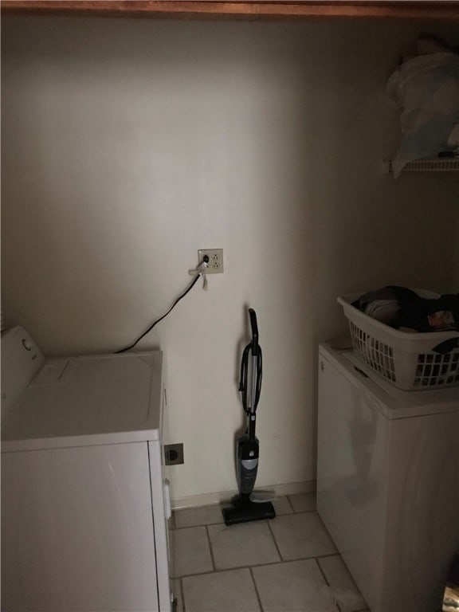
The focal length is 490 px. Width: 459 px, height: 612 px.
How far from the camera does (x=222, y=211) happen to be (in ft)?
6.14

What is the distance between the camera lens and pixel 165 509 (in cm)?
140

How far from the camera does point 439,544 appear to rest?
1524mm

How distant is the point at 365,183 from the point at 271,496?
4.55 ft

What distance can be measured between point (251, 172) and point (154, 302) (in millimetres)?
617

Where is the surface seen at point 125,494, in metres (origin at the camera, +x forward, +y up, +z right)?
(1.31, -0.50, -0.28)

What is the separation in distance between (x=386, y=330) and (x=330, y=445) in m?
0.65

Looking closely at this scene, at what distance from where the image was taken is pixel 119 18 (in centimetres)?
165

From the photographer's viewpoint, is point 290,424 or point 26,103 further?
point 290,424

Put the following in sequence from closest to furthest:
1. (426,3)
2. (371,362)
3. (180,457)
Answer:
(426,3), (371,362), (180,457)

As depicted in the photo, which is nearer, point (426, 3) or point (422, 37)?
point (426, 3)

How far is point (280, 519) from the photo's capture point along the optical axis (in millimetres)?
2059

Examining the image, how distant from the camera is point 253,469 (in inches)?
79.2

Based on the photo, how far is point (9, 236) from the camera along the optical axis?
177 centimetres

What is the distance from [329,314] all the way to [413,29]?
112 cm

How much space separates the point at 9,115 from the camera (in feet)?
5.53

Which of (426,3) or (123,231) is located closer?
(426,3)

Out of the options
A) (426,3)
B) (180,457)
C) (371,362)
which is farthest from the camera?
(180,457)

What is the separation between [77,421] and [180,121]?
110cm

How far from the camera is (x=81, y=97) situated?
5.59 feet

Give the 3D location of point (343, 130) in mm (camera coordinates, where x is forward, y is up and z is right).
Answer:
(1881, 672, 437)

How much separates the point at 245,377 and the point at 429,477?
0.78 m

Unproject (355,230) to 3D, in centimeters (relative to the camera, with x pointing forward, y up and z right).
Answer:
(198, 30, 51)
